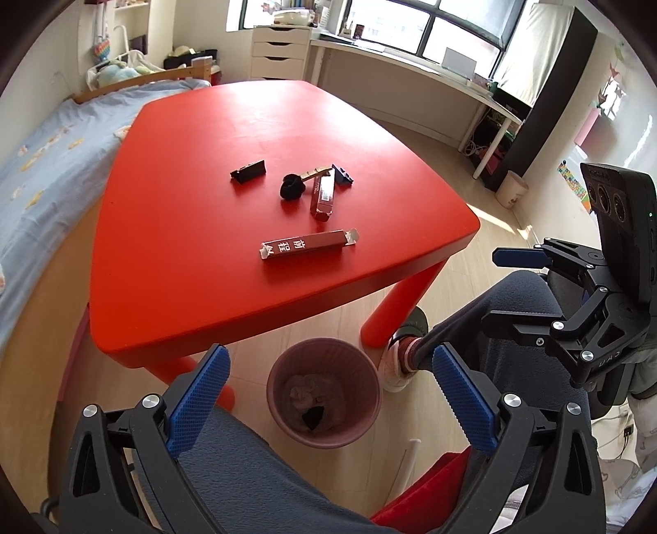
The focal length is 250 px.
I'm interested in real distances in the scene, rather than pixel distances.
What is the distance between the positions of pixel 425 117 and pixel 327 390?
6.870 feet

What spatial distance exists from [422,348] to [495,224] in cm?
124.5

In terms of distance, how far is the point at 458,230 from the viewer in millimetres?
312

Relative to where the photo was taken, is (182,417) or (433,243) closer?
(182,417)

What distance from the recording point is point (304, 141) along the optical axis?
14.47 inches

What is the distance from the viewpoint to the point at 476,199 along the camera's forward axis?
54.08 inches

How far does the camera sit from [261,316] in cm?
20.2

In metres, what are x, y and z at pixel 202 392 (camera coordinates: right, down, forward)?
(-0.050, 0.044, 0.082)

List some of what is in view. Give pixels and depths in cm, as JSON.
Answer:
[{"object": "red table", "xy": [185, 247], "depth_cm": 21.3}, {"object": "black clip", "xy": [247, 171], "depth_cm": 27.6}, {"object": "black wad", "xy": [292, 186], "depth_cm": 26.4}, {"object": "pink bin", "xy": [325, 392], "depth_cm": 58.0}]

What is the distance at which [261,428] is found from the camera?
1.721ft

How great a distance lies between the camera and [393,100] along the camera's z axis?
162.0cm

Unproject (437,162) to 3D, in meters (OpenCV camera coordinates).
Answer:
(0.754, -0.822, 1.545)

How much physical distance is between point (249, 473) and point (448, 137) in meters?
2.373

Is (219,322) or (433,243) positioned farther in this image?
(433,243)

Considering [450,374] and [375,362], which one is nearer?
[450,374]

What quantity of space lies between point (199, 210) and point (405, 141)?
180.0 cm

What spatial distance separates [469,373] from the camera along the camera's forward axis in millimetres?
83

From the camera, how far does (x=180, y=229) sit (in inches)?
8.81
